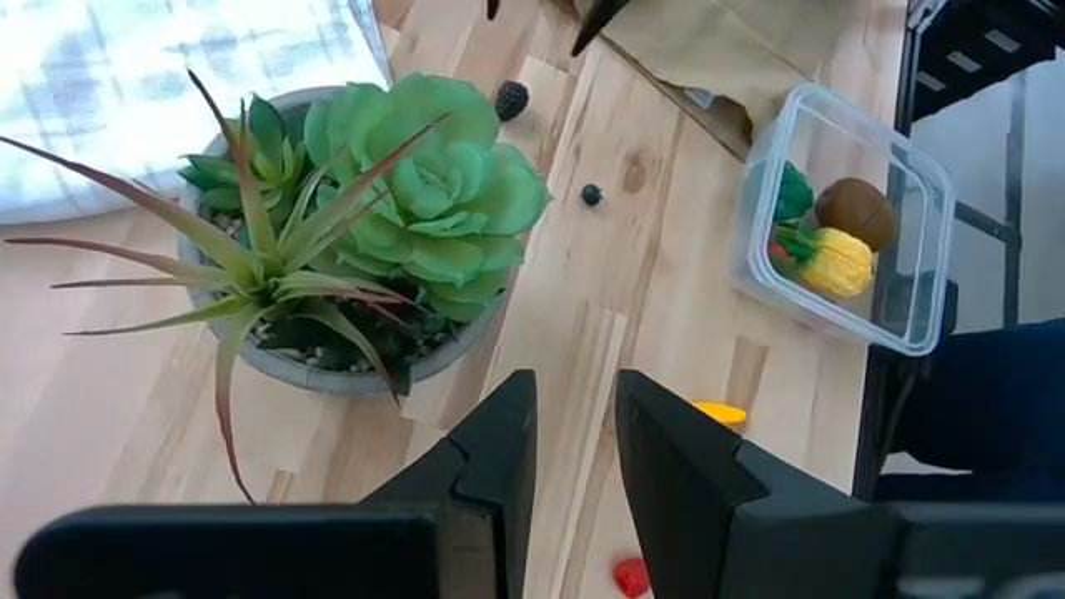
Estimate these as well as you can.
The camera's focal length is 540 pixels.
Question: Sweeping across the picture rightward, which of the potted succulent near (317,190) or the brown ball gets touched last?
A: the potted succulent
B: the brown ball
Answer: B

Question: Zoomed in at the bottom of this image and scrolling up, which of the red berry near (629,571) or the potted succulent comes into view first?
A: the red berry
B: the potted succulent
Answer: A

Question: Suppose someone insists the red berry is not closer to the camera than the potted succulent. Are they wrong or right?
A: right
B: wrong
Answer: A

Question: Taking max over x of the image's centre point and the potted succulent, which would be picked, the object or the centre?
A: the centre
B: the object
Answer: A

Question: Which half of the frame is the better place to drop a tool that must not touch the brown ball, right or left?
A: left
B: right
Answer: A

